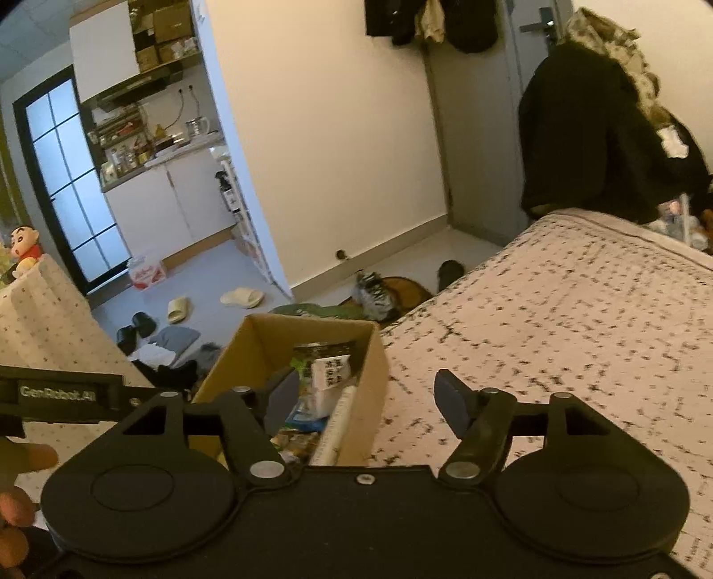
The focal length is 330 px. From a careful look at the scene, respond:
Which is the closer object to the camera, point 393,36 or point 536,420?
point 536,420

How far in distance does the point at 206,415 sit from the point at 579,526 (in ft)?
0.289

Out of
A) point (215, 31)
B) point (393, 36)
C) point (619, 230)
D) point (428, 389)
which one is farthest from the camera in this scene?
point (393, 36)

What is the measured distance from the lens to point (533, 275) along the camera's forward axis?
1.515 ft

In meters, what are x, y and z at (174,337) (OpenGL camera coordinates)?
(-0.878, -0.200, -1.340)

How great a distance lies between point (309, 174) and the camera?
122.7cm

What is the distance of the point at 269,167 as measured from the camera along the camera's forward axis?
1134 millimetres

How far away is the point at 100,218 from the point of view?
202.9 centimetres

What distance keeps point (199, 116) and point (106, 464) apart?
2884 mm

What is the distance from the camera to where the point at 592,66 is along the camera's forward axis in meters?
0.418

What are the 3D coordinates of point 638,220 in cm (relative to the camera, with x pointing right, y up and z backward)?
(53.9, 14.6, -48.3)

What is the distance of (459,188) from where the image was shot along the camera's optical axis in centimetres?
154.8

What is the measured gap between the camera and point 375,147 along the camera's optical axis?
1.332 m

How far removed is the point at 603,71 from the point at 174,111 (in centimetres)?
277.8

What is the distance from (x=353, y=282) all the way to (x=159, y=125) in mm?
2129

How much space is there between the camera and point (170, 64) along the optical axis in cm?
164.6

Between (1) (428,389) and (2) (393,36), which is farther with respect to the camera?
(2) (393,36)

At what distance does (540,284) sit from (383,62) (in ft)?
4.055

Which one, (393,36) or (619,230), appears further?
(393,36)

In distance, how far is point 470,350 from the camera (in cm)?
38.4

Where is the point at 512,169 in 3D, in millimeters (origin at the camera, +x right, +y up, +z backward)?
(608, 518, -1220)

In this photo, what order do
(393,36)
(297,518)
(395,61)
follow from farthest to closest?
(395,61), (393,36), (297,518)

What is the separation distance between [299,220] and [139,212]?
1.432m
